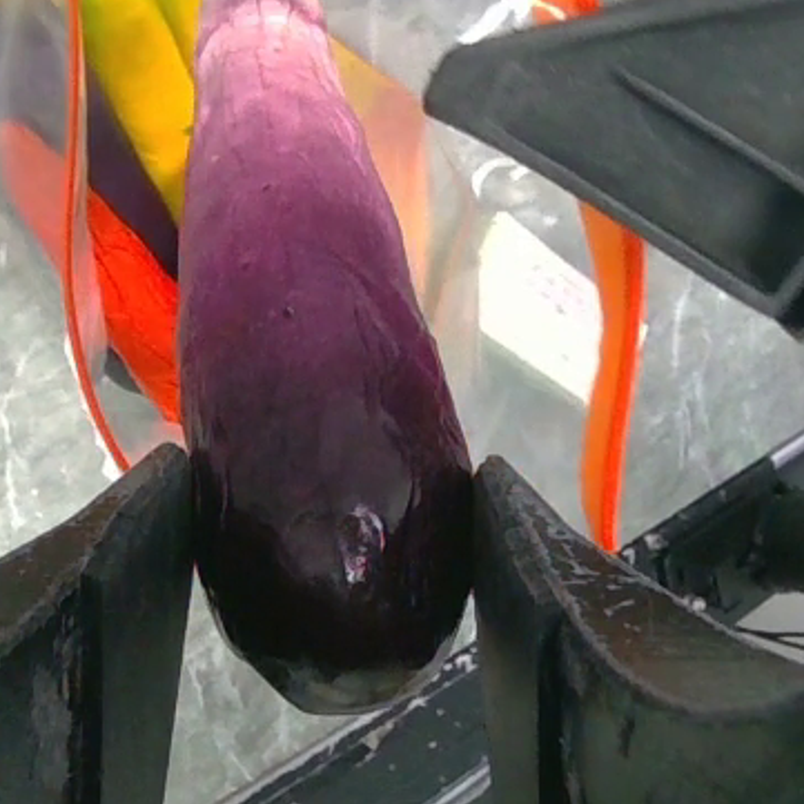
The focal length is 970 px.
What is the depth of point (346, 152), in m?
0.169
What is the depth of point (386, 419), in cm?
13.1
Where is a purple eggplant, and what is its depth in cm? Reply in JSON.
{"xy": [317, 368], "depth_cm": 13.4}
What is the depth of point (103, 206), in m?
0.283
